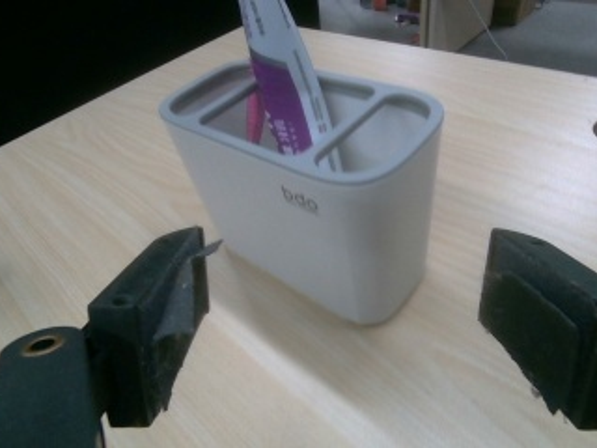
[request] Do you think the surface at (536, 325) or the surface at (209, 187) is closer to the camera?
[reply] the surface at (536, 325)
[request] How far is the surface at (351, 340) from where the picture was taken?
[reply] 0.234 m
[request] Are the camera and the surface at (495, 254) separated by more than 0.05 m?
[reply] yes
[request] If I'm looking through this camera, how far away is the surface at (282, 170)?
[reply] 0.171 m
[request] Measured from the camera, is the surface at (331, 295) farther than the surface at (83, 320)?
[reply] no
